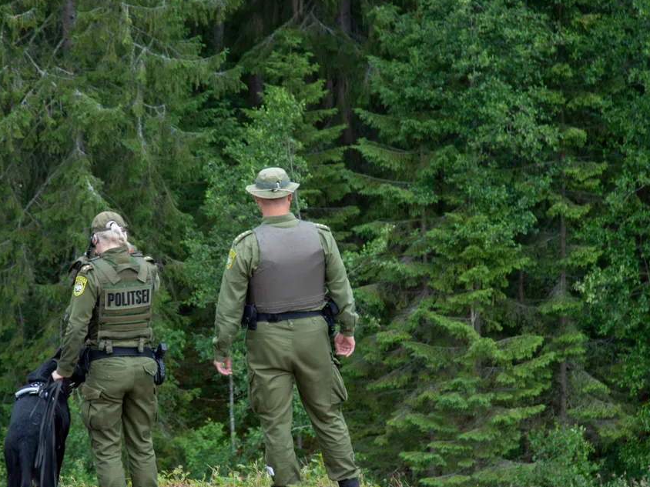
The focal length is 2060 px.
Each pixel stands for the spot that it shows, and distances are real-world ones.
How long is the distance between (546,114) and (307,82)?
340 inches

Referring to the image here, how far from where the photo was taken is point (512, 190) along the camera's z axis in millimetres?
35859

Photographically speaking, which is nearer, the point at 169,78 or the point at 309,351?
the point at 309,351

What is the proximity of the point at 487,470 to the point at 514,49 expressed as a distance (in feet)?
23.2

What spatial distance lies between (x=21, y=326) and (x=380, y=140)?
8.26m

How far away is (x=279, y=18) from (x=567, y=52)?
9063 mm

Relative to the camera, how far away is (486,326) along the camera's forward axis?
36931mm

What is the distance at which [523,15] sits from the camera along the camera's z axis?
34.6m

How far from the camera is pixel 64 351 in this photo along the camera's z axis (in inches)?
480

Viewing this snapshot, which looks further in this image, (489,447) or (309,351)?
(489,447)

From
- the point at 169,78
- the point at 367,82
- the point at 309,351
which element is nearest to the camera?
the point at 309,351

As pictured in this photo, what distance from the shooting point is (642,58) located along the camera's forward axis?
36046 millimetres

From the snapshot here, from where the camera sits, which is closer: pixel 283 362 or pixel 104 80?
pixel 283 362

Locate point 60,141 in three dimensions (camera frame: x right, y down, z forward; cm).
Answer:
(-444, -172, 3448)

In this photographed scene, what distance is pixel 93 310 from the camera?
1234 cm

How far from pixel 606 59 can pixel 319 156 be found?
598cm

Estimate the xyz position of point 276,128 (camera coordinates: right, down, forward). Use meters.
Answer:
(-0.79, -1.87, 33.66)

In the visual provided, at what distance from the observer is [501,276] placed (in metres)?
35.7

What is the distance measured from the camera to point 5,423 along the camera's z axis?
127 feet

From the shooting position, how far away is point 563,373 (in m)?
36.5

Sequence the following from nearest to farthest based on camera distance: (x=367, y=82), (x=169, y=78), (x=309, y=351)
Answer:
(x=309, y=351)
(x=169, y=78)
(x=367, y=82)

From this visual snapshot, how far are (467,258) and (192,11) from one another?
20.7 ft

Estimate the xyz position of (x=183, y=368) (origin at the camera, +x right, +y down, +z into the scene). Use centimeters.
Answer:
(-293, 260, 4263)
